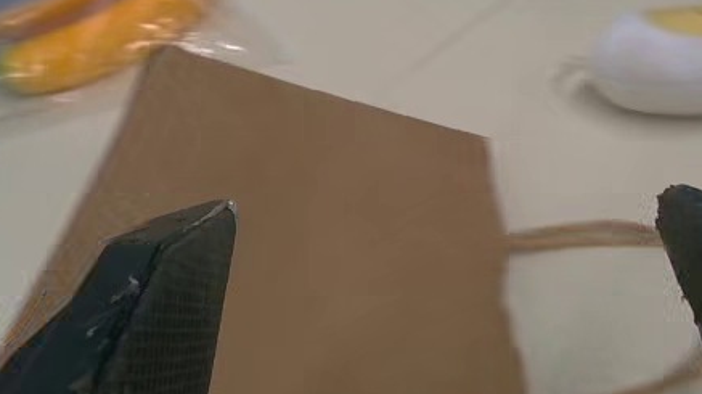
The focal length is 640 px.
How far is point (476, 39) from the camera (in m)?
0.397
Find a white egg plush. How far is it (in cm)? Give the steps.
Position in the image: (693, 61)
Endpoints: (692, 7), (701, 114)
Size in the image = √((701 − 692)² + (114 − 7)²) = 107 px
Actual size ≈ 5.0 cm
Distance = focal length × actual size ÷ size in the image = 640 × 5.0 ÷ 107 = 29.9 cm
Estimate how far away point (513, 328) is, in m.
0.226
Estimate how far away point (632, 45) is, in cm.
29.3
